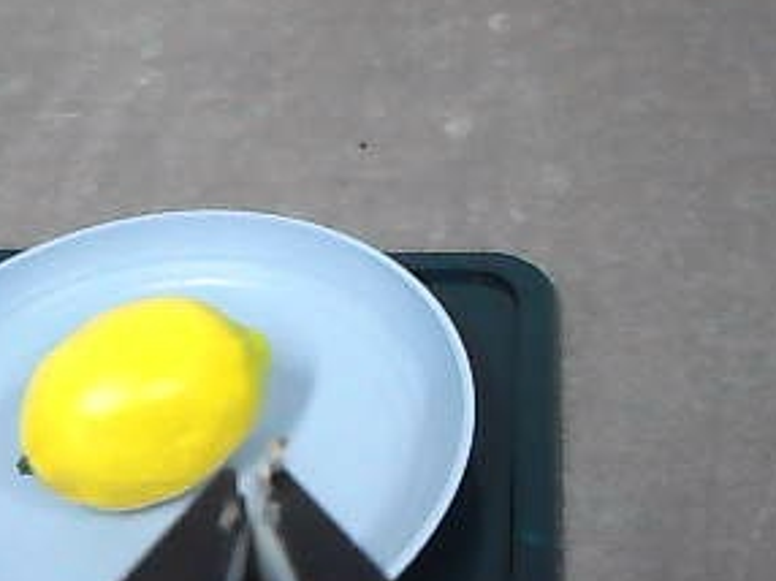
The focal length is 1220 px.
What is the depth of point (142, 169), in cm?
52.6
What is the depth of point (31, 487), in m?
0.383
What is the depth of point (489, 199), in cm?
47.6
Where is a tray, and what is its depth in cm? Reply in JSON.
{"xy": [484, 574], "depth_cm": 34.5}
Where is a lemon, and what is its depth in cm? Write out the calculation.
Position in the image: (147, 397)
Edge pixels: (91, 503), (193, 299)
Apparent size = sqrt((193 - 91)**2 + (503 - 299)**2) = 228 px
Physical size ~ 6.6 cm
Distance from the camera = focal length * physical size / apparent size = 1220 * 6.6 / 228 = 35.3 cm
